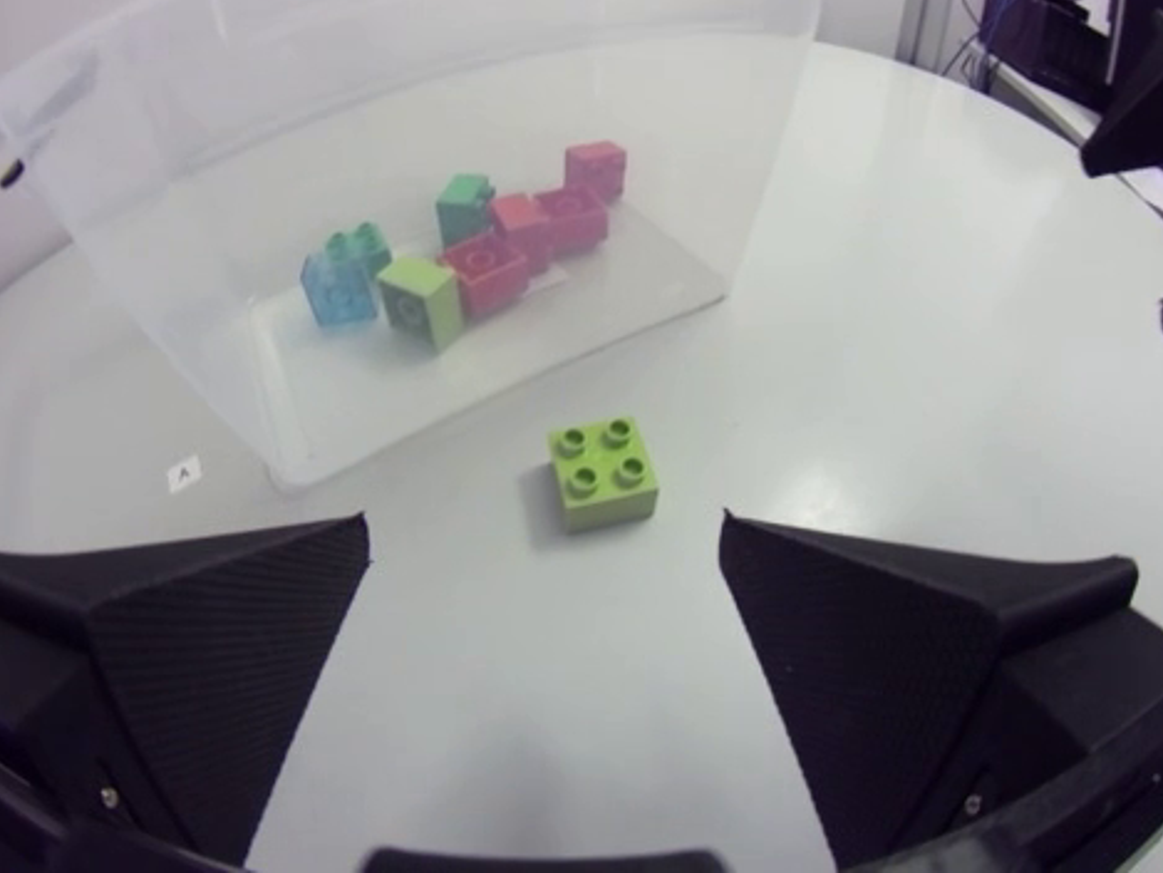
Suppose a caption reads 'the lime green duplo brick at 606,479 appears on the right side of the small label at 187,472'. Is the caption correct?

yes

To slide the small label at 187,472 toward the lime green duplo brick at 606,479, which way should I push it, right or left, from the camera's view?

right

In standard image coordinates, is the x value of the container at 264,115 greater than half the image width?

no

